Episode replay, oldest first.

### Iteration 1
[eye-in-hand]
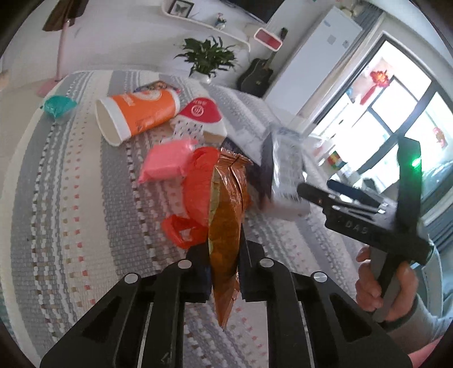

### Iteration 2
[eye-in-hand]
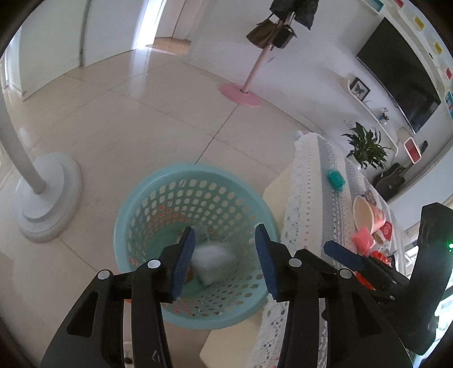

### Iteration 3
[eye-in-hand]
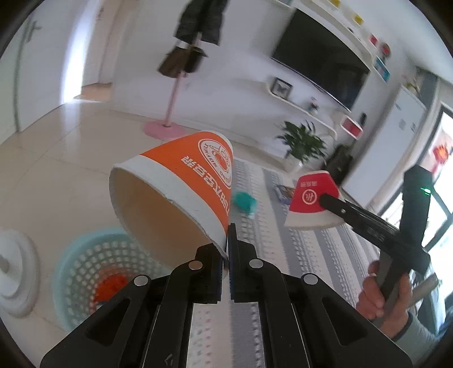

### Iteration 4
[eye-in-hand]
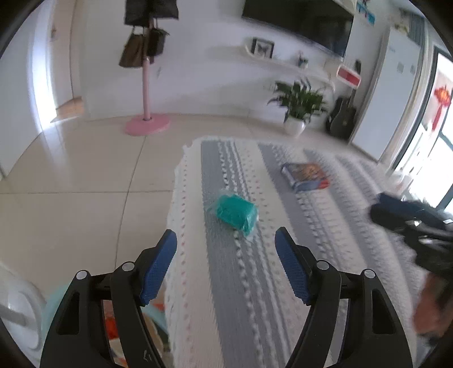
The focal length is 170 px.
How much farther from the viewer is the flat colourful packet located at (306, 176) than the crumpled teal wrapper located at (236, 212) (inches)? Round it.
4 inches

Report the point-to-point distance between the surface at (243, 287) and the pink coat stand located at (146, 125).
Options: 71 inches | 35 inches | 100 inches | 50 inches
50 inches

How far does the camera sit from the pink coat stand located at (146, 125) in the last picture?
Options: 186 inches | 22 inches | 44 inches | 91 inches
44 inches

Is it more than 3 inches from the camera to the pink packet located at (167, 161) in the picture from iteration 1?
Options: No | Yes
Yes

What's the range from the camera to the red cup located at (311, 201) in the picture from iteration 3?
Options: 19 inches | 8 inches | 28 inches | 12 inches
8 inches

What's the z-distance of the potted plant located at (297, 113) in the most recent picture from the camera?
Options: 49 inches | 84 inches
49 inches

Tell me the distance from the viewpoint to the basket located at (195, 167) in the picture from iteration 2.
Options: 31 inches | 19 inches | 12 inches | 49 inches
12 inches

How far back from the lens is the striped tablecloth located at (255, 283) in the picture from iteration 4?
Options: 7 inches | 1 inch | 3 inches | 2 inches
7 inches

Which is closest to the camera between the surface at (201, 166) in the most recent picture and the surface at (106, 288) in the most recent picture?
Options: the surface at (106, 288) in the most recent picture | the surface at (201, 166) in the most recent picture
the surface at (106, 288) in the most recent picture

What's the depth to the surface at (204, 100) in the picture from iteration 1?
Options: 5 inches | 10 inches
10 inches

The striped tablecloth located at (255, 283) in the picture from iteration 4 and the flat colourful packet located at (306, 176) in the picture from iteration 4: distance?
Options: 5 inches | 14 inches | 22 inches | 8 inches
8 inches

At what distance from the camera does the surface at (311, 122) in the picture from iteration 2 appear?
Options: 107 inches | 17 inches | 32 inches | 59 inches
59 inches

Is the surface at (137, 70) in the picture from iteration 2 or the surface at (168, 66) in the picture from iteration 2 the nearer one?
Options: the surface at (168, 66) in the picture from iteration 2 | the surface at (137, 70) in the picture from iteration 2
the surface at (137, 70) in the picture from iteration 2

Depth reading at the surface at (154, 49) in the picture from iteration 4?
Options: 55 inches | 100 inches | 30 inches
30 inches

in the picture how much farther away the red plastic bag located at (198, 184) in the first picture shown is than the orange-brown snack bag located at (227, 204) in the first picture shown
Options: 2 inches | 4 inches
2 inches

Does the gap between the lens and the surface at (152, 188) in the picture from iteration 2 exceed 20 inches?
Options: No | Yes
No

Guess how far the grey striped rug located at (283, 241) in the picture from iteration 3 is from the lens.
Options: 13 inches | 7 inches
13 inches

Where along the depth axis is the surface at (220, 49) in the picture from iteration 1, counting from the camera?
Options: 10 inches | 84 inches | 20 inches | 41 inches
41 inches

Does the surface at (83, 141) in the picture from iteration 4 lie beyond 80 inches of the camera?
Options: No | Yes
No

